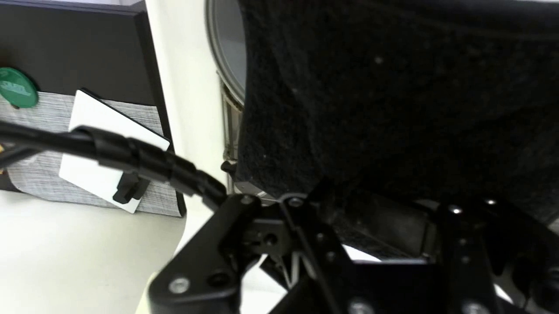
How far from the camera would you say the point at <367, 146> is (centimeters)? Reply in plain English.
From the lens, the point at <367, 146> is about 14.2 centimeters away.

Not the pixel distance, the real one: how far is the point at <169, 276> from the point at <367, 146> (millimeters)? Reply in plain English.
As the crow flies, the point at <169, 276> to the point at <367, 146> is 95 millimeters.

